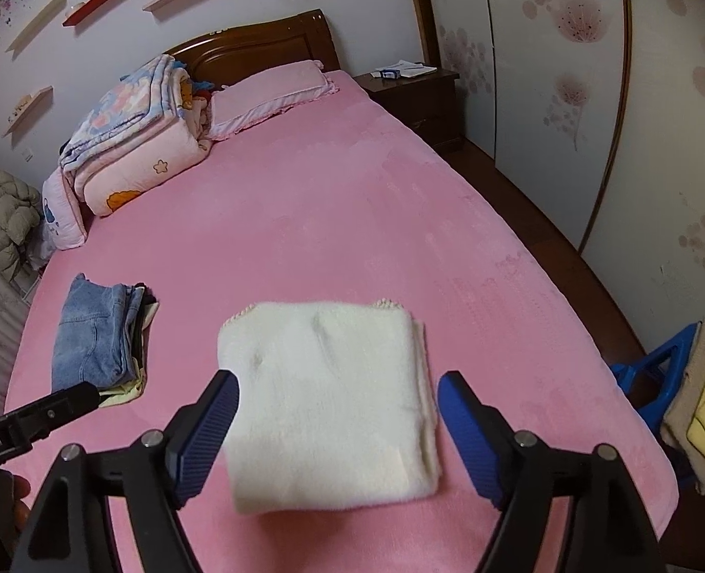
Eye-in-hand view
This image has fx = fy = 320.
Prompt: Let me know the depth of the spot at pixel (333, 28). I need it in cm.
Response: Its depth is about 130 centimeters.

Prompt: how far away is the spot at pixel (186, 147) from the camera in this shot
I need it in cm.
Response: About 103 centimeters from the camera.

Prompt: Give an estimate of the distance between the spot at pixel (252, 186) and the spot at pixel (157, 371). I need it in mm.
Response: About 582 millimeters, straight-line.

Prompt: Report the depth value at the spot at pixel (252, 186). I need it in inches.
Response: The camera is 34 inches from the spot at pixel (252, 186).

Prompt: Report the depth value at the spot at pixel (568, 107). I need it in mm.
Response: The depth is 787 millimeters.

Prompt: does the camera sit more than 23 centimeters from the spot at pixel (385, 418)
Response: Yes

